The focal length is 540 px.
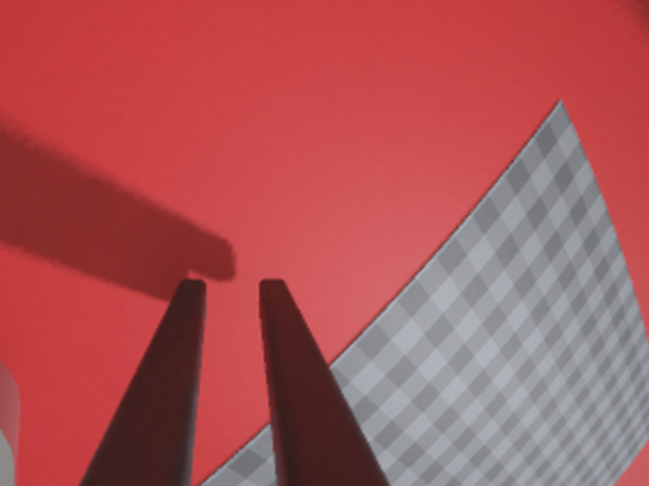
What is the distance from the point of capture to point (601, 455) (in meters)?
0.268

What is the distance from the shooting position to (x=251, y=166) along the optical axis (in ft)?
0.431

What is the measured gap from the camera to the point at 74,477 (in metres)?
0.134

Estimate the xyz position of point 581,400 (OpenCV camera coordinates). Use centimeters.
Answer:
(12.6, 7.6, 23.4)

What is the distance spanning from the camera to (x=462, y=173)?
0.530 feet

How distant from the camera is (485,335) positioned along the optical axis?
0.186 meters

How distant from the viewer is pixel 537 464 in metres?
0.234

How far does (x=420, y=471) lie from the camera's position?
0.194 metres

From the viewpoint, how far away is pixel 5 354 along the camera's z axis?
0.116 meters

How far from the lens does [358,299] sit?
0.157m

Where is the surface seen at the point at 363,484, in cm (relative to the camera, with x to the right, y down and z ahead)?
(0.6, 3.0, 6.2)

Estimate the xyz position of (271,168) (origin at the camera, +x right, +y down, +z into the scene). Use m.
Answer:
(-0.013, -0.019, 0.134)
